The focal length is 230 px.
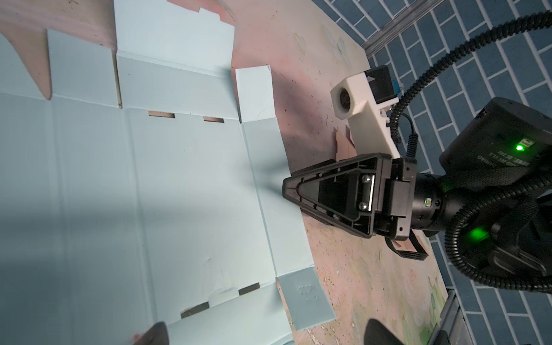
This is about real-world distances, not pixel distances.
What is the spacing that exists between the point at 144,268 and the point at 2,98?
0.122m

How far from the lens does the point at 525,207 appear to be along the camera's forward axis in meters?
0.191

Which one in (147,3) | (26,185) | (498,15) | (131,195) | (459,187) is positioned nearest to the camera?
(26,185)

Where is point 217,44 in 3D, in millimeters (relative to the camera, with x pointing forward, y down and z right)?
(240, -119, -60)

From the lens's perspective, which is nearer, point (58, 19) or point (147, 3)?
point (58, 19)

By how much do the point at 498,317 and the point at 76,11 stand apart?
93.9 cm

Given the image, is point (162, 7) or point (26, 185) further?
point (162, 7)

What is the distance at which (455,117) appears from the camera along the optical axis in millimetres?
663

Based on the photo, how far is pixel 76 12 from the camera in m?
0.175

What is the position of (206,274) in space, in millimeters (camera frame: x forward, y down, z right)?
(168, 75, -56)

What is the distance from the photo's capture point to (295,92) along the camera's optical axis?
0.371 meters

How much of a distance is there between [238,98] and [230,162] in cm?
7.9

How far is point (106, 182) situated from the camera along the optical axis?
0.146 meters

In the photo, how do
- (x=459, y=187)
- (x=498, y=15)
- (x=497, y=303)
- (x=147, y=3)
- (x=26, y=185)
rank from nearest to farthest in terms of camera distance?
(x=26, y=185) < (x=147, y=3) < (x=459, y=187) < (x=497, y=303) < (x=498, y=15)

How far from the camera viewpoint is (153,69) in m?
0.203

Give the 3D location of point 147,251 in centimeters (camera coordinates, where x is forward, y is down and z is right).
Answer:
(14.6, 5.1, -8.9)

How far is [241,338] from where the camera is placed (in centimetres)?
16.8

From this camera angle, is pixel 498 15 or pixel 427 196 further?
pixel 498 15

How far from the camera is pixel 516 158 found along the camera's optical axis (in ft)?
0.603

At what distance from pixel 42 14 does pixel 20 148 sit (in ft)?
0.311

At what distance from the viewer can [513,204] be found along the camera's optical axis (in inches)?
7.78

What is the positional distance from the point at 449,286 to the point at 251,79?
763 millimetres

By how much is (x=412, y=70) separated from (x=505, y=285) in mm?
690
